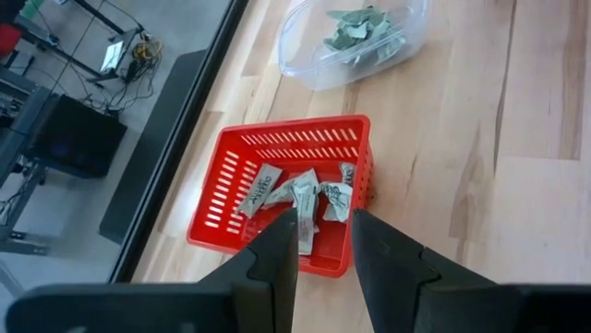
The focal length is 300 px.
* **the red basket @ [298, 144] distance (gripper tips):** 16.5 cm
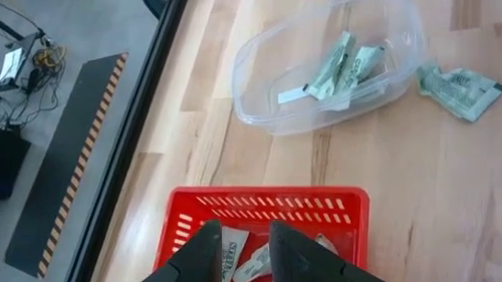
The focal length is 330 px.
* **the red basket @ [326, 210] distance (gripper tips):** 13.2 cm
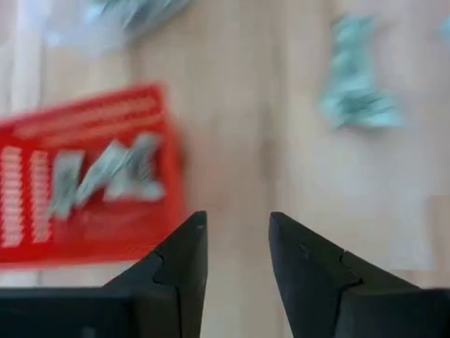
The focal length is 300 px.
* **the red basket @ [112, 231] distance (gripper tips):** 17.2 cm
